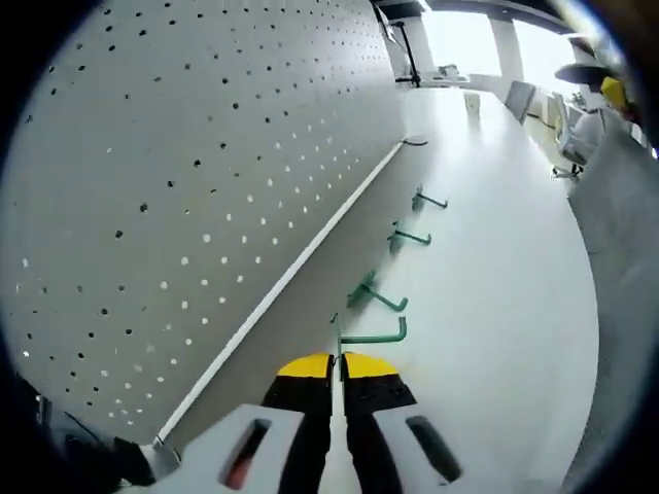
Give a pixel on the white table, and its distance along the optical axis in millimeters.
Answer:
(494, 288), 158 millimeters

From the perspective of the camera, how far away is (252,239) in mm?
188

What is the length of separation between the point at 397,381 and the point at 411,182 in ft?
0.986

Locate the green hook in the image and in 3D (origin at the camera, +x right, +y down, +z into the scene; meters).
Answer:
(373, 339), at (0.033, 0.071, 0.166)

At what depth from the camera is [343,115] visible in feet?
0.807

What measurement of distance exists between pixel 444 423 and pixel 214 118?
0.276m

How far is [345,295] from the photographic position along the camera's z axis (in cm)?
20.3

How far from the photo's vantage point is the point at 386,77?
317mm

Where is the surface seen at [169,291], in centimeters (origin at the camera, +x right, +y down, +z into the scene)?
(-12.4, 3.0, 12.9)

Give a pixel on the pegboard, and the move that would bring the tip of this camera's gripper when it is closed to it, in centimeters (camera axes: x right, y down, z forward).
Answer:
(185,165), offset (-10.1, -11.1, -0.5)

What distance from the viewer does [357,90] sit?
256 mm

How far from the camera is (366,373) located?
0.258 ft

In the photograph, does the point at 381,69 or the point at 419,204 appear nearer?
the point at 419,204

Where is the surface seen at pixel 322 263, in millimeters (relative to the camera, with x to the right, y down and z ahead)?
(-11, 14, 240)

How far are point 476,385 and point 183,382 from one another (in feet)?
0.821

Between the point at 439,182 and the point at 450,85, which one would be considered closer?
the point at 439,182

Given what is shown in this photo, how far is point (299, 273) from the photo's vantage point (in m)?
0.240

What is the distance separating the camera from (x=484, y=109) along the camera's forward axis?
59.9 cm

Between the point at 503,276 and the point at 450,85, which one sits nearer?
the point at 503,276

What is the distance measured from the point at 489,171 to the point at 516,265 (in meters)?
0.209
